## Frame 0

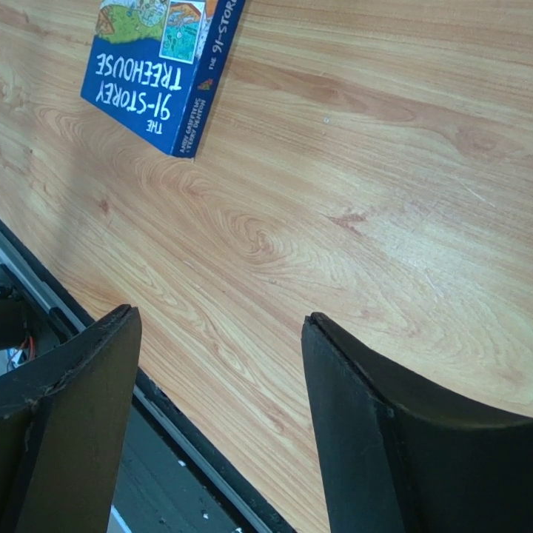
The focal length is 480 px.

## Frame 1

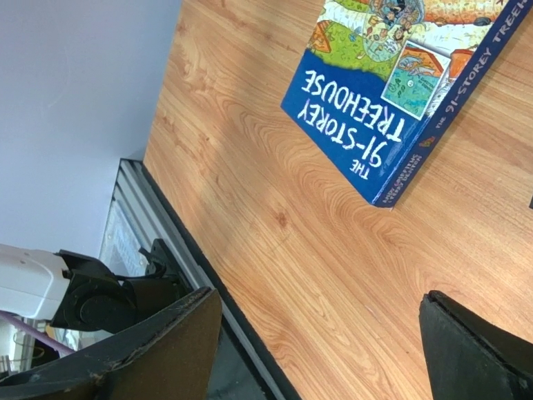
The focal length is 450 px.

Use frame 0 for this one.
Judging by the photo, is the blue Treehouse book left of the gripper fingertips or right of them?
Left
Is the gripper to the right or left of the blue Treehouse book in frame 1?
Left
